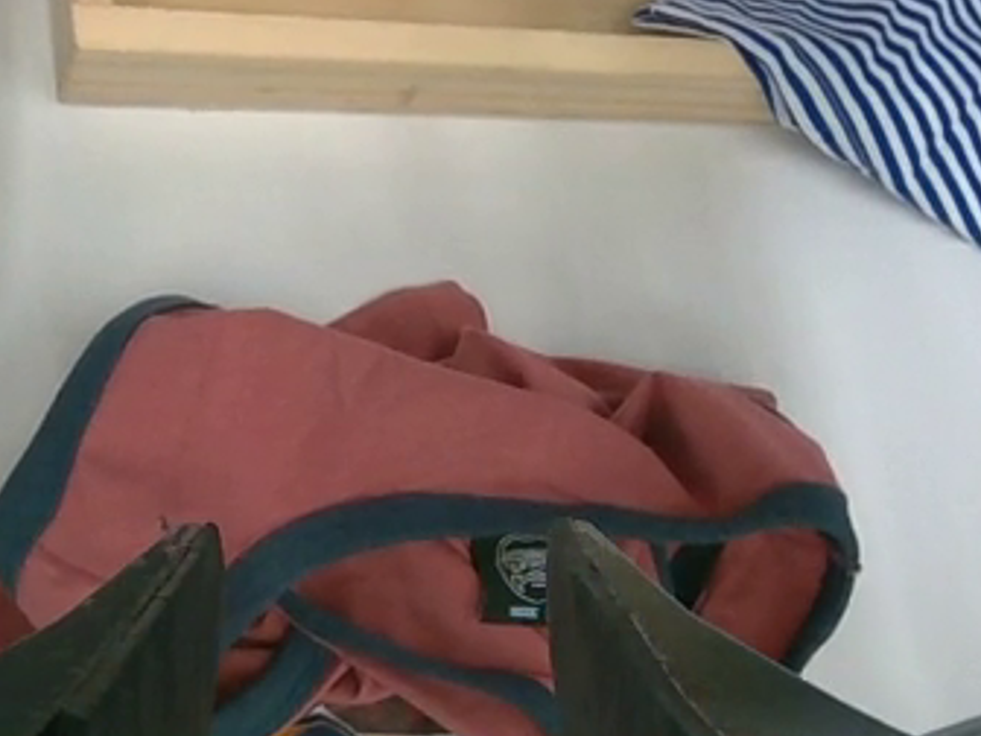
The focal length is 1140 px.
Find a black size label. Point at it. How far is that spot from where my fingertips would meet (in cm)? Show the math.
Where the fingertips would meet: pixel (381, 549), depth ≈ 14.9 cm
Black size label: pixel (512, 562), depth ≈ 36.8 cm
Forward = object depth - fingertip depth = 36.8 - 14.9 = 21.9 cm
Right of the fingertips ≈ 4.4 cm
Down from the fingertips ≈ 3.2 cm
Total distance = √(forward² + right² + down²) = √(21.9² + 4.4² + 3.2²) = 22.6 cm
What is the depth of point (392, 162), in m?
0.460
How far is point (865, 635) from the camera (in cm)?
51.2
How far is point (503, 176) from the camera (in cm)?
47.7
